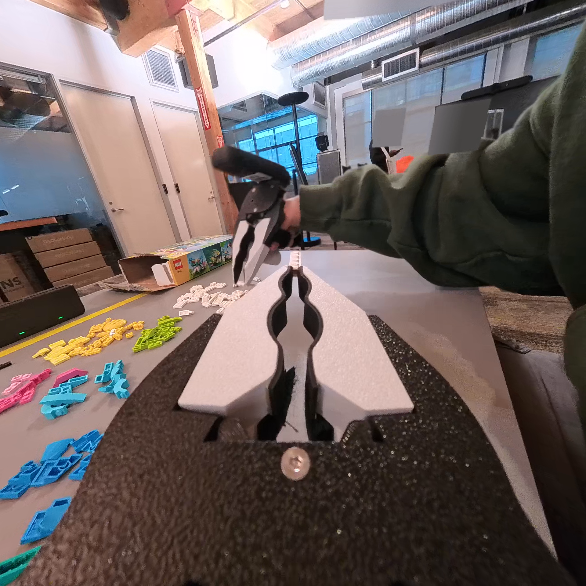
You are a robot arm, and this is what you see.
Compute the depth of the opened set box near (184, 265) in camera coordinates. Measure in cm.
I'd estimate 55.3 centimetres.
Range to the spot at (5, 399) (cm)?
I'd estimate 25.1 centimetres.
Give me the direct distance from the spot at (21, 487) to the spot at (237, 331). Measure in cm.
Approximately 21.7 centimetres.
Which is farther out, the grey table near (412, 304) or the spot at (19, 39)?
The spot at (19, 39) is further.
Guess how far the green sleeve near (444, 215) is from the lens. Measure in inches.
The green sleeve near (444, 215) sits about 12.3 inches away.
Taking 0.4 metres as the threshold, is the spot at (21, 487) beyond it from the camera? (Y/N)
N.
